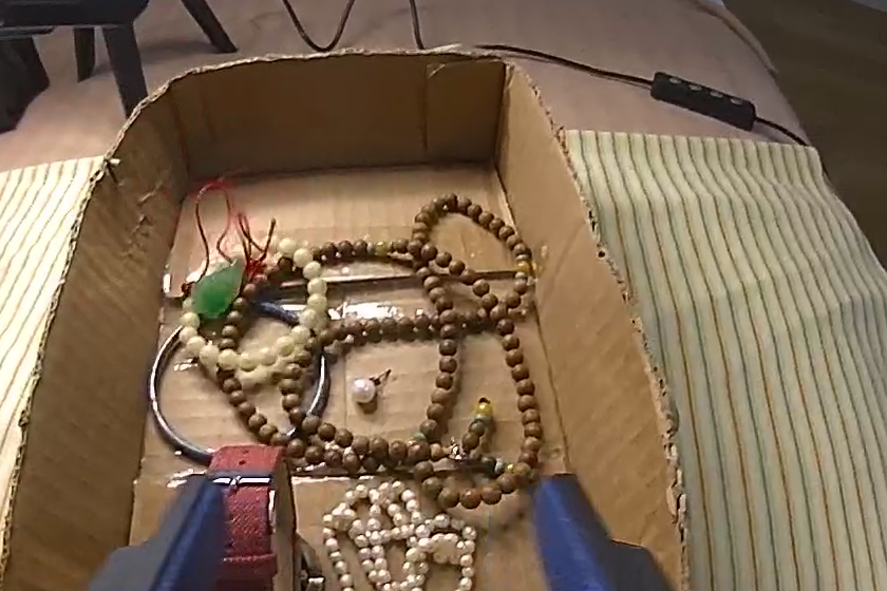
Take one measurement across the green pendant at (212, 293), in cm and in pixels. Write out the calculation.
Physical size ≈ 2.8 cm
Opposite edges: (198, 314), (236, 260)
Size in pixels = √((236 − 198)² + (314 − 260)²) = 66 px
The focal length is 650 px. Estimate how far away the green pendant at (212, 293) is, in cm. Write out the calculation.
Depth = focal length × physical size ÷ size in pixels = 650 × 2.8 ÷ 66 = 27.6 cm
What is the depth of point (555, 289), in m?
0.24
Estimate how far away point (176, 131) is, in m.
0.29
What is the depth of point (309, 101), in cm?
29.4
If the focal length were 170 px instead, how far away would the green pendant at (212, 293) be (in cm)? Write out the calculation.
Depth = focal length × physical size ÷ size in pixels = 170 × 2.8 ÷ 66 = 7.2 cm
